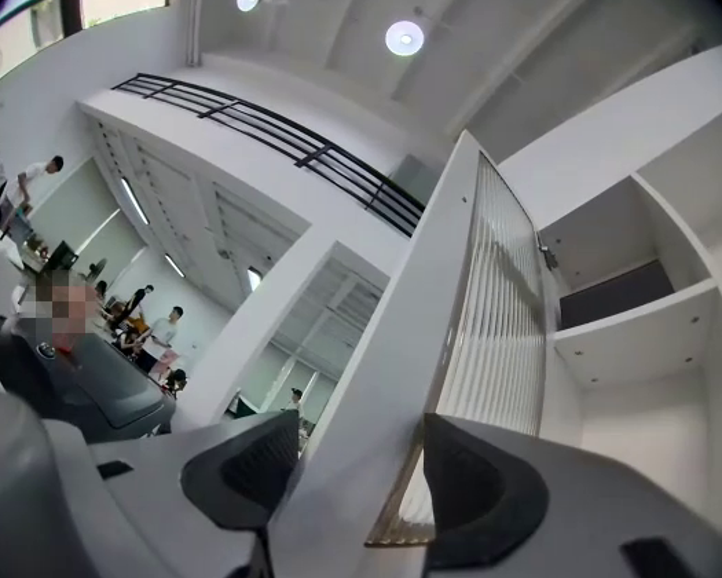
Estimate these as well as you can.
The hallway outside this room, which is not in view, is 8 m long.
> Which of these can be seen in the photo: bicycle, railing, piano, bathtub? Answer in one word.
Railing
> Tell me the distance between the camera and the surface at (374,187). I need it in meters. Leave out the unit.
2.31
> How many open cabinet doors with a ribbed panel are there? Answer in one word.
One
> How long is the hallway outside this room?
8 m
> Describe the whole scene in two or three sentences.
A gripper with two dark-tipped jaws is in front of an open white cabinet door with a ribbed translucent panel, and white shelves are on the right. Behind it is a large bright room with an upper level edged by a black railing. Several people are standing or sitting in the work area on the left.
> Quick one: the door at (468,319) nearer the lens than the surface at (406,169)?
yes
